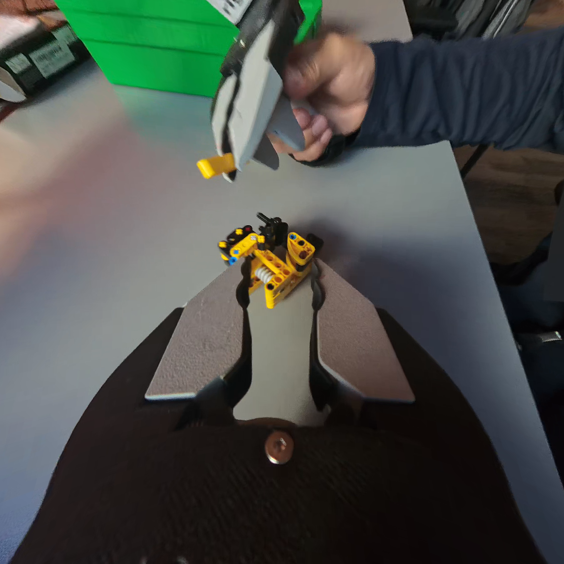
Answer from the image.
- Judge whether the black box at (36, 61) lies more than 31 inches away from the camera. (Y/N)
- N
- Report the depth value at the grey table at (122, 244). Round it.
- That's 22 centimeters.
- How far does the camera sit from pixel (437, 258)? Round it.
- Approximately 21 centimeters.
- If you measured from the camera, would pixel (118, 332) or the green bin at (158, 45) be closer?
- Pixel (118, 332), I think.
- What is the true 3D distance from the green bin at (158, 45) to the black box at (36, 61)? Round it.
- Approximately 20 centimeters.
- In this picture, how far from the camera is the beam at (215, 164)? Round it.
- The depth is 13 centimeters.
